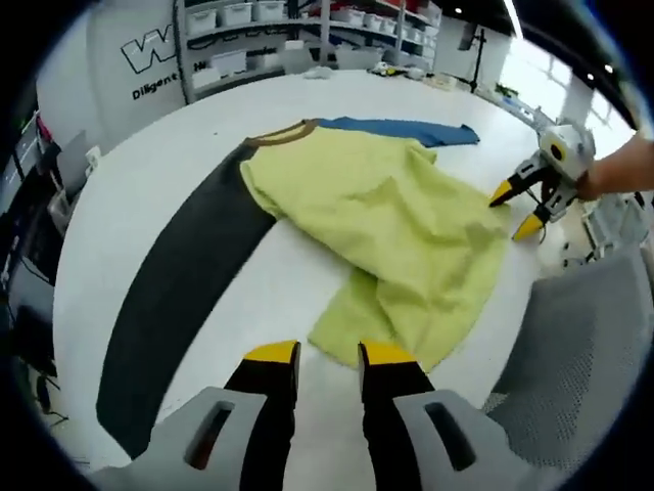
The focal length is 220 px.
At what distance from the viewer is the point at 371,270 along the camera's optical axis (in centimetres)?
17.4

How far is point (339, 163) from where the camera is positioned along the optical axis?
286 mm

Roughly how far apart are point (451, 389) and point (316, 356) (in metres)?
0.113

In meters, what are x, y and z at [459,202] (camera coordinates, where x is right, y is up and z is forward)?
(0.166, 0.055, 0.242)

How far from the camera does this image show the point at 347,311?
0.539 feet

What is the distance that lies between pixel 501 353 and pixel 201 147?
1.803 feet

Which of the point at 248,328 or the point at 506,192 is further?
the point at 506,192

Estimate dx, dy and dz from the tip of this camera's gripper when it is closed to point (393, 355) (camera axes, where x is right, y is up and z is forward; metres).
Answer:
(0.032, -0.002, -0.035)

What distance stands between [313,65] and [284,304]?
246.9cm

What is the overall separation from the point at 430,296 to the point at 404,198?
112mm

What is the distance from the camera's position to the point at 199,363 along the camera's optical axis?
132 millimetres

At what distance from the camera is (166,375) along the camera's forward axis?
0.118 meters

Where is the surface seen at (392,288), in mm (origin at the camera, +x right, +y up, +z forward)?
(49, -35, 164)

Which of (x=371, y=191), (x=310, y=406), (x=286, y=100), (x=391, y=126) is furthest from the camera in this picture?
(x=286, y=100)

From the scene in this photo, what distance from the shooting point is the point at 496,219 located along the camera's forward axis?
235 millimetres

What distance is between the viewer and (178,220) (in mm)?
223

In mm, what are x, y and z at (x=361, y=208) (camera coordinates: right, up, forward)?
(32, 38, 224)

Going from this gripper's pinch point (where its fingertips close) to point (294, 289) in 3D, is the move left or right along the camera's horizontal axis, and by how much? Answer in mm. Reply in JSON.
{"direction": "left", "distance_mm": 28}

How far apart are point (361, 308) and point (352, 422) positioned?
9.1 centimetres

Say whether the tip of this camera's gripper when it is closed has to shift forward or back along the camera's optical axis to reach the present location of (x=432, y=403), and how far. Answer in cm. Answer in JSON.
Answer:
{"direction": "back", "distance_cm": 7.2}

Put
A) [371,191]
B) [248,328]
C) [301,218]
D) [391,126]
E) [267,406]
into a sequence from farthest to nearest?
[391,126] → [371,191] → [301,218] → [248,328] → [267,406]

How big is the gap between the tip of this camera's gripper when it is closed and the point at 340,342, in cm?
3.4

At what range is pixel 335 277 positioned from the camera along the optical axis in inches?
7.31

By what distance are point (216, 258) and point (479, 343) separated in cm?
26.1

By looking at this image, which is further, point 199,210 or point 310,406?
point 199,210

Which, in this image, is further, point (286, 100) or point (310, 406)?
point (286, 100)

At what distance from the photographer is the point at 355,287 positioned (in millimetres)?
178
